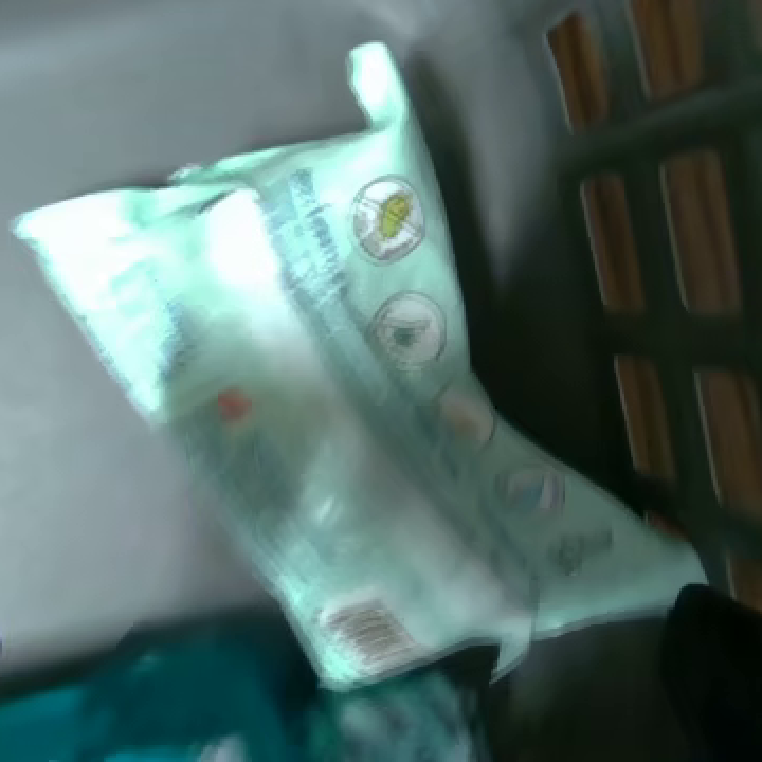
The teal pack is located six centimetres from the end effector's fingertips.
